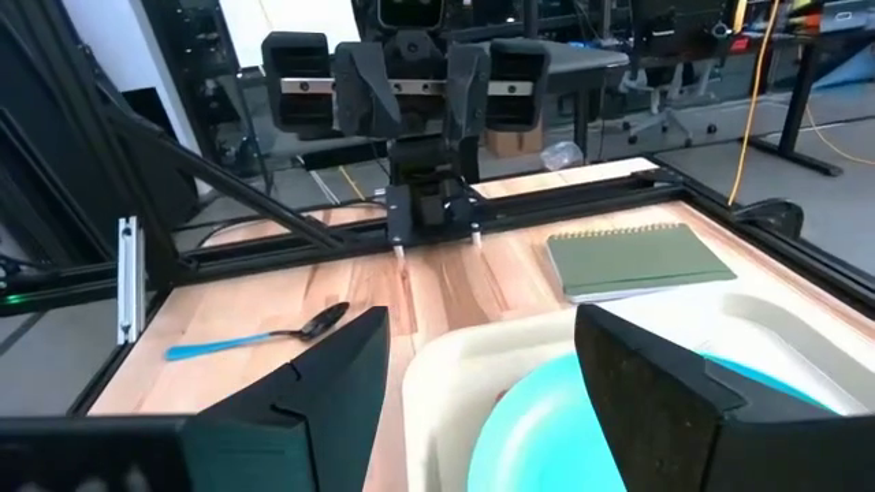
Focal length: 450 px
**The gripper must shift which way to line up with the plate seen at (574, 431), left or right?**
right

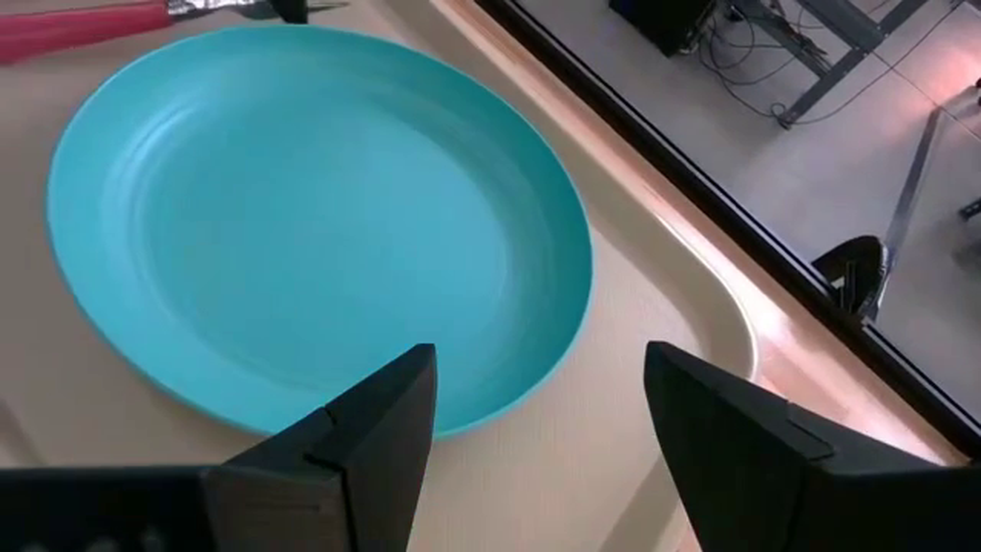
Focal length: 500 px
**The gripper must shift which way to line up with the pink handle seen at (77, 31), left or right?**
left

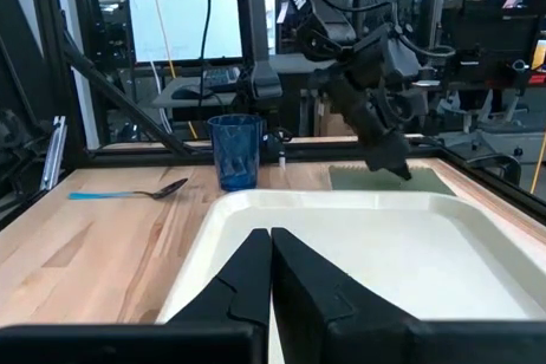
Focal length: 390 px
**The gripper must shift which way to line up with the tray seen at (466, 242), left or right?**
right

